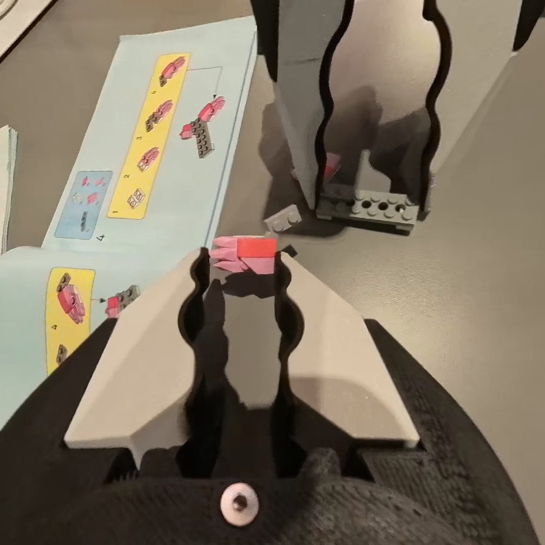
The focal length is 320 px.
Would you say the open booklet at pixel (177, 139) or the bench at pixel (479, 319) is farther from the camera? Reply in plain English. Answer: Of the two, the open booklet at pixel (177, 139) and the bench at pixel (479, 319), the farther is the open booklet.
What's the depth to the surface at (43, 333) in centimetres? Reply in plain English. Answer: The surface at (43, 333) is at a depth of 16.5cm.
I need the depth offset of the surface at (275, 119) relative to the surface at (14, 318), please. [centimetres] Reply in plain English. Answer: The distance from the camera to the surface at (275, 119) exceeds that to the surface at (14, 318) by 4.3cm.
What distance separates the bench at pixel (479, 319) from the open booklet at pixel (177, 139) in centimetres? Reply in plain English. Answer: Going straight from the bench at pixel (479, 319) to the open booklet at pixel (177, 139) covers 20.7cm.
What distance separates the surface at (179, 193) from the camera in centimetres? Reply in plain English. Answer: The surface at (179, 193) sits 20.4cm from the camera.
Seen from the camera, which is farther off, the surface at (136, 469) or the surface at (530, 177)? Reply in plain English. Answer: Of the surface at (136, 469) and the surface at (530, 177), the camera is farther from the surface at (530, 177).
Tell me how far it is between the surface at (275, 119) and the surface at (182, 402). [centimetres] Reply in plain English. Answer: Measured point to point, the surface at (275, 119) and the surface at (182, 402) are 19.3cm apart.
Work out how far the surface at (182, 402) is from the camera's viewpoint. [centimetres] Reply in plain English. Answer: The distance from the camera to the surface at (182, 402) is 6.7cm.
